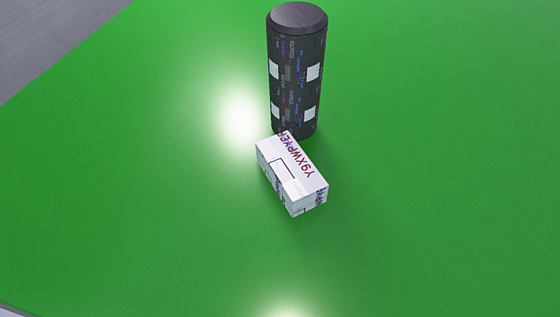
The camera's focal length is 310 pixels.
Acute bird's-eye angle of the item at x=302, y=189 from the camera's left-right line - 62°
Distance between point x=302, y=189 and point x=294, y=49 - 11.9 cm
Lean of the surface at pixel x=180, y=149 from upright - 90°
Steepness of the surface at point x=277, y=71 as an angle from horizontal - 90°
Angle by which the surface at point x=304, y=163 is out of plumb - 90°
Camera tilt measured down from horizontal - 51°
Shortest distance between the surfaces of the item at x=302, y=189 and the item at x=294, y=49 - 0.8 cm
